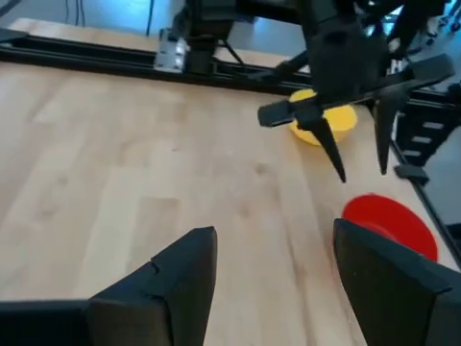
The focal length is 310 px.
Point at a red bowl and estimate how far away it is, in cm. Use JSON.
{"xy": [372, 210], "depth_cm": 41.9}
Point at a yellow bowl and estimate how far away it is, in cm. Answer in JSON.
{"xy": [340, 115], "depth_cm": 55.6}
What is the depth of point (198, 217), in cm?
39.2
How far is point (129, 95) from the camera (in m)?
0.542
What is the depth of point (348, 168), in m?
0.513
